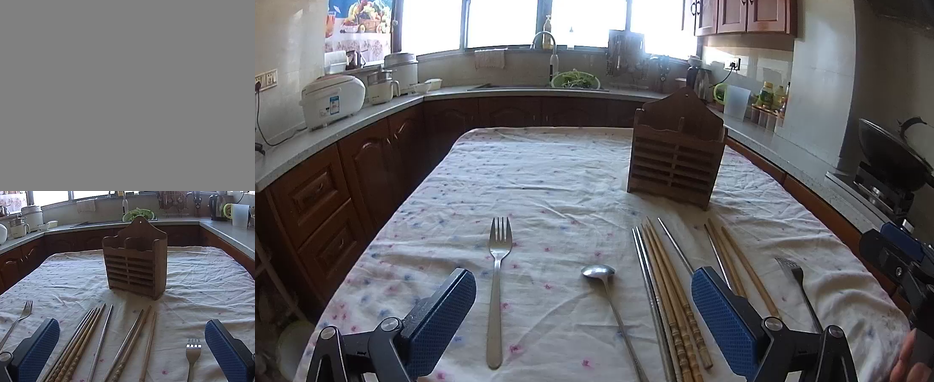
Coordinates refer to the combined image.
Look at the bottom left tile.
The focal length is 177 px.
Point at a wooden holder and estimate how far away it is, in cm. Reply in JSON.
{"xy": [135, 264], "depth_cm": 40.3}
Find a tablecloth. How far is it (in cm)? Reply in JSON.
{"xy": [207, 278], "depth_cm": 47.5}
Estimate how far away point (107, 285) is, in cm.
49.5
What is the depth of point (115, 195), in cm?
187.8
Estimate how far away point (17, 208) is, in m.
1.89
